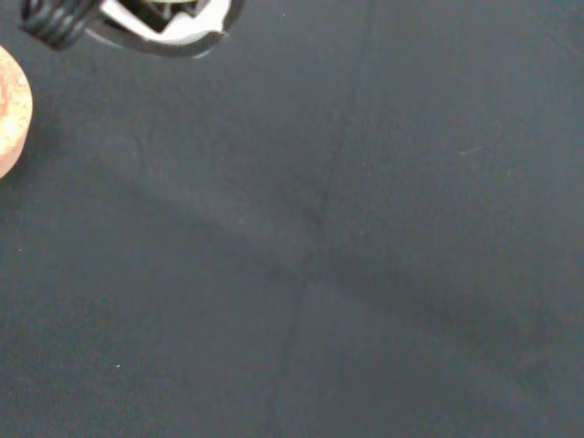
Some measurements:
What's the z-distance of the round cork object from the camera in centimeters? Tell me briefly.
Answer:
I'd estimate 26.4 cm.
